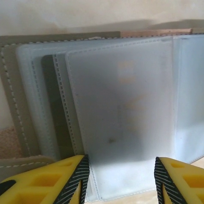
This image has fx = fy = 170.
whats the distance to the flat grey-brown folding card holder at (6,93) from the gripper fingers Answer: Roughly 6.8 cm.
